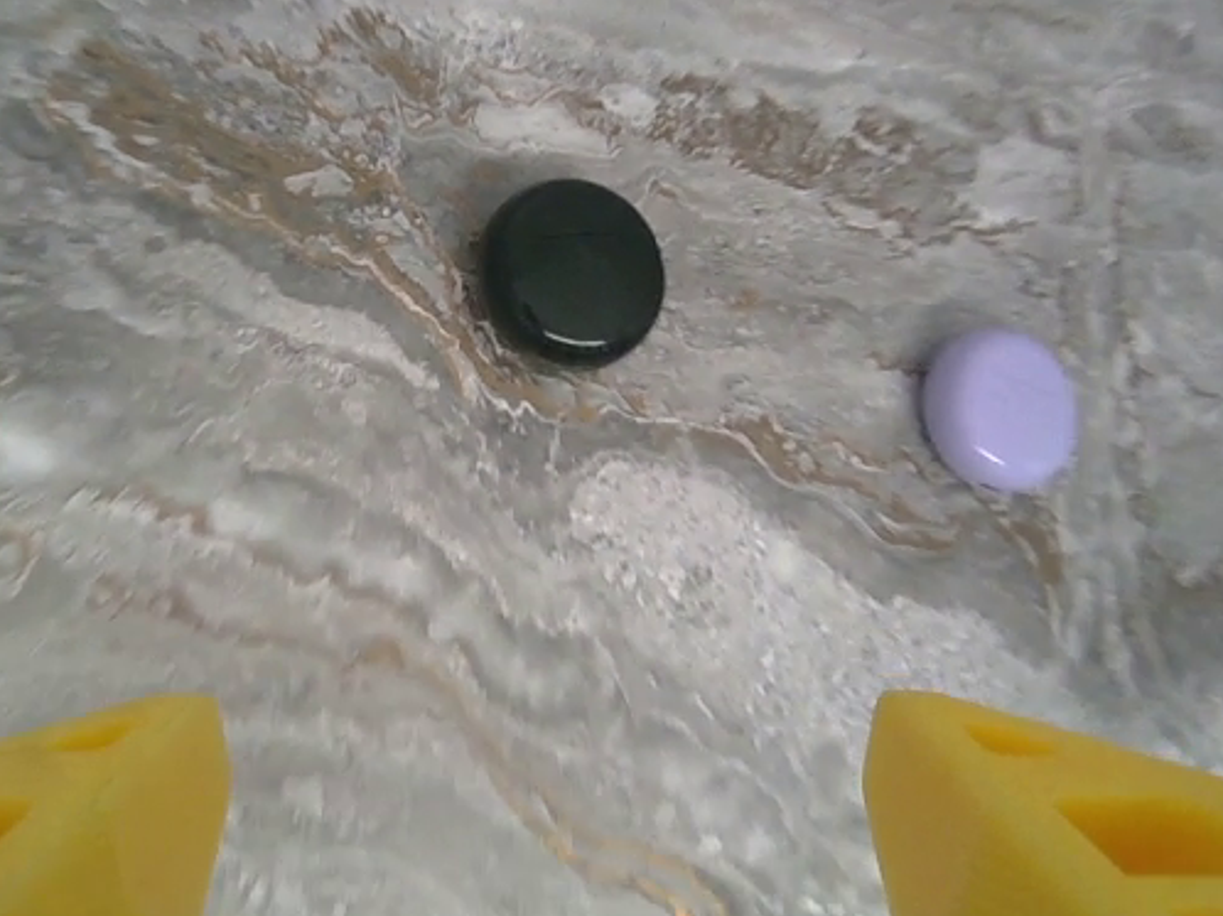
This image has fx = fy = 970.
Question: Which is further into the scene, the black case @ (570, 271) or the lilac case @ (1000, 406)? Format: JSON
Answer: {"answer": "lilac case"}

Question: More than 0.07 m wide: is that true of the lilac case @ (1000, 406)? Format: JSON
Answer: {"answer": false}

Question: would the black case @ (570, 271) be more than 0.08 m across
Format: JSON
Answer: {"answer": false}

